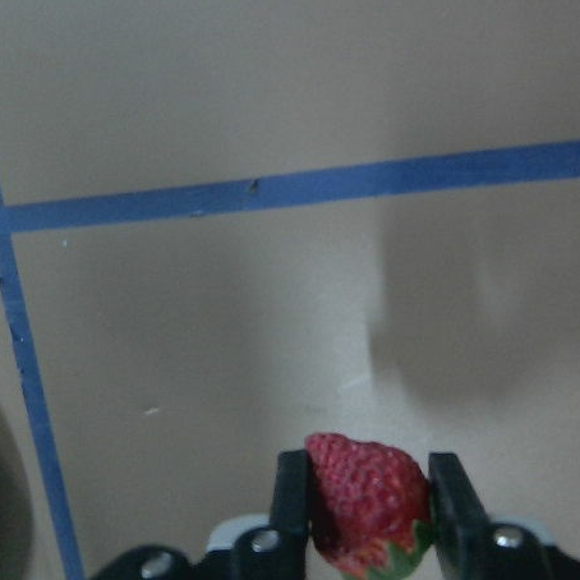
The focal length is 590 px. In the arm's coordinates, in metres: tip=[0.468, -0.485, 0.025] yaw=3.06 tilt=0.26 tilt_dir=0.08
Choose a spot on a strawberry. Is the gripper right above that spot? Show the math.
Strawberry: at (363, 505)
Going straight down, the gripper lands at: (368, 488)
Gap right in the picture ≈ 0.003 m
Gap up in the picture ≈ 0.008 m (measured in the arm's xy plane; from this camera angle, the point appears below the landing spot)
Picture right, in the arm's axes = (cos(yaw), sin(yaw)) = (cos(3.06), sin(3.06)) = (-0.997, 0.082)
Picture up, in the arm's axes = (-sin(yaw), cos(yaw)) = (-0.082, -0.997)
Move = gap right × picture right + gap up × picture up = 0.003 × (-0.997, 0.082) + 0.008 × (-0.082, -0.997) = (-0.004, -0.008) m
Target = tip + move = (0.468, -0.485) + (-0.004, -0.008) = (0.464, -0.493) m
Length of the move = √((-0.004)² + (-0.008)²) = 0.009 m
Lined up (within 0.02 m)? 0.009 < 0.02, so yes
